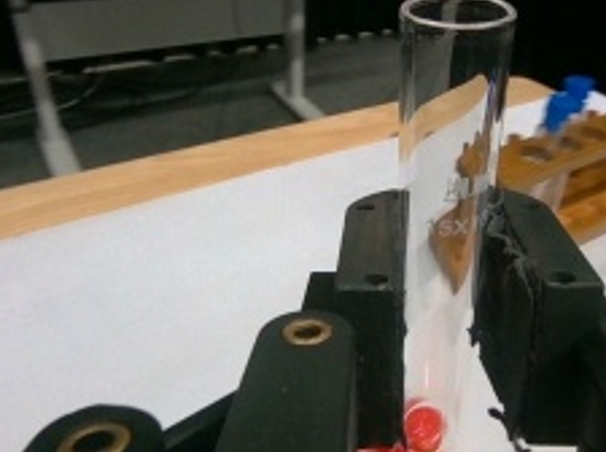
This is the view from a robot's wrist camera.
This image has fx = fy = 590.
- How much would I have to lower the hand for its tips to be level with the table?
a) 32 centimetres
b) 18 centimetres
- b
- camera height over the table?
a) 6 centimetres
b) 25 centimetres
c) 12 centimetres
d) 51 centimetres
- b
